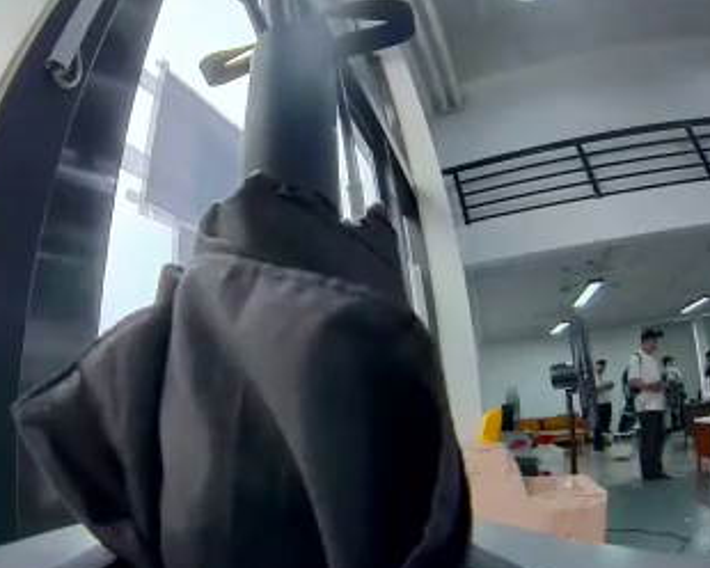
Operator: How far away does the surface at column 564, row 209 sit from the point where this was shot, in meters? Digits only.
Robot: 3.682
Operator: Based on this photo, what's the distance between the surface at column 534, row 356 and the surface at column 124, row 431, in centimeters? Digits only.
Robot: 642.8
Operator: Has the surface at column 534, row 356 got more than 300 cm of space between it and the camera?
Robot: Yes
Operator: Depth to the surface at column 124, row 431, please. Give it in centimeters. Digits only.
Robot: 5.6
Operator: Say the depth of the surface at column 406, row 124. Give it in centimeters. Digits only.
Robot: 326.1
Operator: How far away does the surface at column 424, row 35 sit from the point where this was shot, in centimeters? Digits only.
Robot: 360.7
